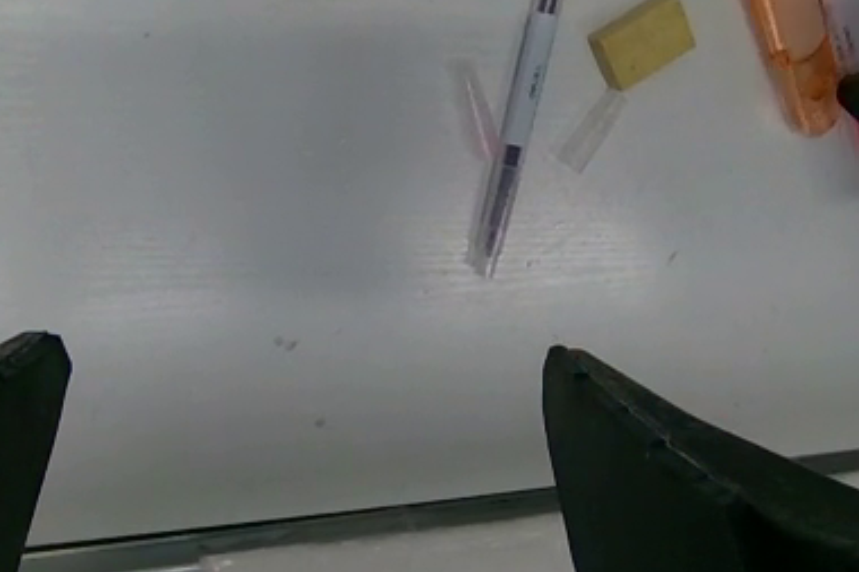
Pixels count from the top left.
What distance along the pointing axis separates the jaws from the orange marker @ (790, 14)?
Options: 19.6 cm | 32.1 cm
19.6 cm
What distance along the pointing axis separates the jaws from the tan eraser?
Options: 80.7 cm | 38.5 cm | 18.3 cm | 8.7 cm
18.3 cm
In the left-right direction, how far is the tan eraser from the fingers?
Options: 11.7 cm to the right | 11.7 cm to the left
11.7 cm to the right
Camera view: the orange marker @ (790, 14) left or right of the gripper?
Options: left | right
right
